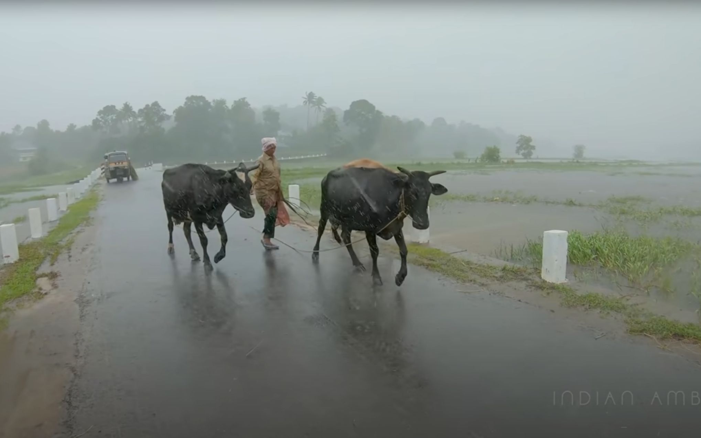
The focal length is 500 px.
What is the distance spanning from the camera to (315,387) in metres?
4.43

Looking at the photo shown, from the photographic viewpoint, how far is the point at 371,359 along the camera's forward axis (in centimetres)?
504

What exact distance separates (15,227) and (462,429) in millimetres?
16860

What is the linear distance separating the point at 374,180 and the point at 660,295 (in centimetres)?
434

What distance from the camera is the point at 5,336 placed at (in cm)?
587

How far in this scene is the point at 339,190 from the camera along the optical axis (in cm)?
831

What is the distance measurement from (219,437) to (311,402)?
0.80 meters

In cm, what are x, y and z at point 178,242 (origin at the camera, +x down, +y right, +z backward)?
(52, -389, -1135)

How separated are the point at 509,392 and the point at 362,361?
4.68ft

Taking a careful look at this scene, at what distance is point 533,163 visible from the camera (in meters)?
54.4

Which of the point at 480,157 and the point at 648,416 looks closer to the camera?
the point at 648,416

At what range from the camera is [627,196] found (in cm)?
2088

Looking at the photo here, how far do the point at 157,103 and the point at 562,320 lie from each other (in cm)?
3486

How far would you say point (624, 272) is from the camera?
7988 mm

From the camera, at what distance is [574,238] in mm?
9602

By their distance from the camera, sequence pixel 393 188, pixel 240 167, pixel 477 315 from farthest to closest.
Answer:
1. pixel 240 167
2. pixel 393 188
3. pixel 477 315

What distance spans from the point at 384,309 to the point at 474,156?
63317 mm

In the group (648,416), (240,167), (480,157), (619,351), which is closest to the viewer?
(648,416)

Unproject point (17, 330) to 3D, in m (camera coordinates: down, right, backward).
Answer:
(1.34, -4.01, -6.05)

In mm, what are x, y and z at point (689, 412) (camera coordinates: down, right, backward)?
(1499, 2629, -3908)

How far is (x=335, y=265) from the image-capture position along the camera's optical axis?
8.88 metres
